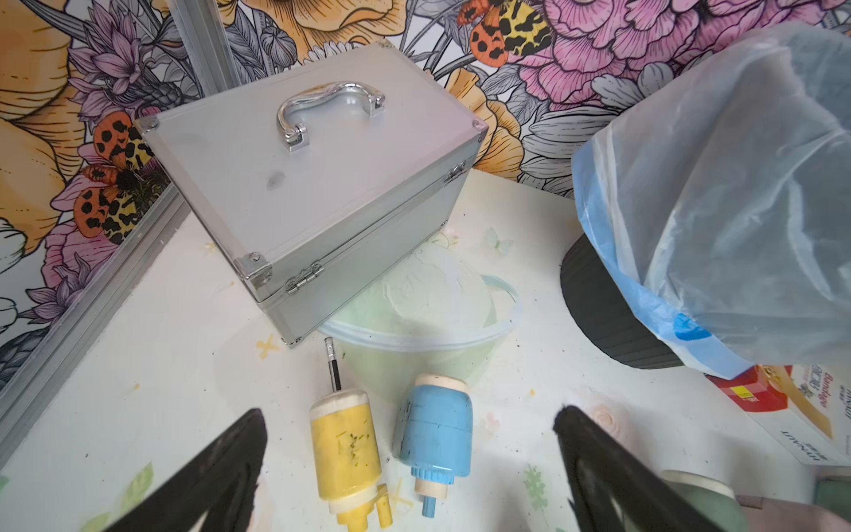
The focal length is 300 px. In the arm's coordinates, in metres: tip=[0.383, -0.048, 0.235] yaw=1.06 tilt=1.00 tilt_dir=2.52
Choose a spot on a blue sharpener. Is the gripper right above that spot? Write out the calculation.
Blue sharpener: at (432, 438)
Spot straight below the gripper: (375, 435)
Error right in the picture ≈ 0.039 m
Error up in the picture ≈ -0.002 m
Picture right, in the arm's axes = (cos(yaw), sin(yaw)) = (cos(1.06), sin(1.06)) = (0.489, 0.872)
Picture up, in the arm's axes = (-sin(yaw), cos(yaw)) = (-0.872, 0.489)
Move = error right · picture right + error up · picture up = 0.039 · (0.489, 0.872) + (-0.002) · (-0.872, 0.489) = (0.021, 0.033) m
New position = tip + move = (0.383, -0.048) + (0.021, 0.033) = (0.404, -0.015) m
Distance to move = √(0.021² + 0.033²) = 0.039 m
Lined up (within 0.02 m)? 0.039 ≥ 0.02, so no
